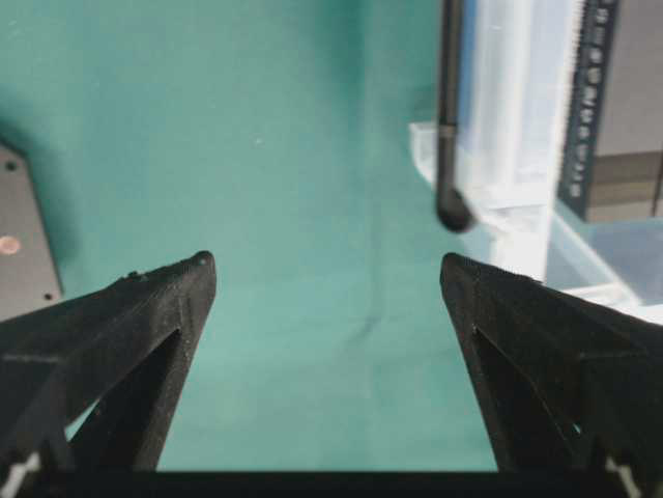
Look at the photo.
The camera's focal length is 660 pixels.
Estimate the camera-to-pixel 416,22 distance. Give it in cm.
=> 34.8
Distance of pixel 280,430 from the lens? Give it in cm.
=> 47.6
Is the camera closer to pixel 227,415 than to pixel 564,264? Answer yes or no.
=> No.
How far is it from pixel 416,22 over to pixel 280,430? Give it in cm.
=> 29.3
